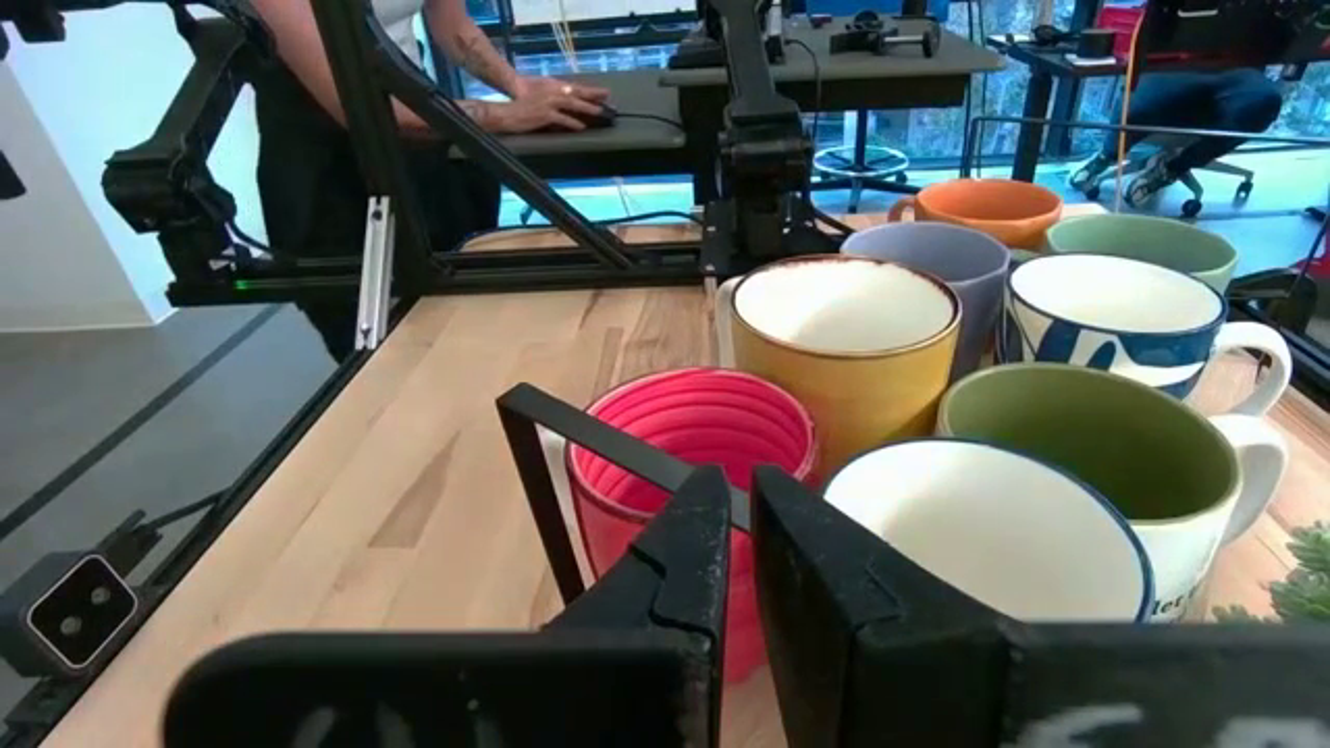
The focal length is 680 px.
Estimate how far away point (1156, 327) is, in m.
0.277
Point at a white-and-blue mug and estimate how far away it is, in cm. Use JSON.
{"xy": [1119, 314], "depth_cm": 28.7}
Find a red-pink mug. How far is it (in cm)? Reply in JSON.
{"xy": [717, 416], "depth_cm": 25.6}
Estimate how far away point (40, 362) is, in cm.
260.8
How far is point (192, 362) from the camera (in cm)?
252.2
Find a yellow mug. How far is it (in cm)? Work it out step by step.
Location: (838, 323)
Endpoints: (769, 381), (959, 303)
Apparent span = √((959 - 769)² + (381 - 303)²) = 205 px
Real span ≈ 8.4 cm
Depth = focal length × real span / apparent span = 680 × 8.4 / 205 = 27.9 cm
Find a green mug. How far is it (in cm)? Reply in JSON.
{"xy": [1166, 242], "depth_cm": 37.4}
